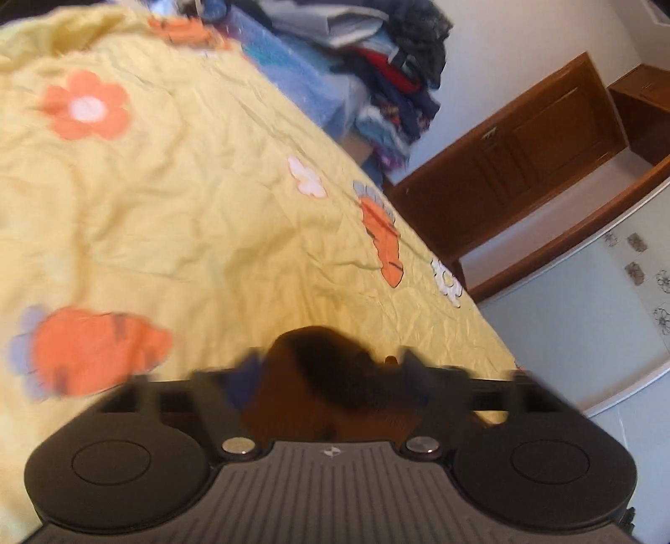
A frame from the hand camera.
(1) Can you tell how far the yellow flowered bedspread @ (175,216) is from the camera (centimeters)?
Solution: Around 20.3 cm.
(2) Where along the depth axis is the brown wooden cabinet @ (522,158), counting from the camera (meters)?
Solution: It's roughly 2.019 m from the lens.
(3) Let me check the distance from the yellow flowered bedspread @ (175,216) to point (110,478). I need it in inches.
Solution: I'd say 7.7 in.
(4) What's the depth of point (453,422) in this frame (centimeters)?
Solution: I'd say 6.8 cm.
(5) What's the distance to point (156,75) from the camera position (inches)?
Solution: Its depth is about 9.7 in.
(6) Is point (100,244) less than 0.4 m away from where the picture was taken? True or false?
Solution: True
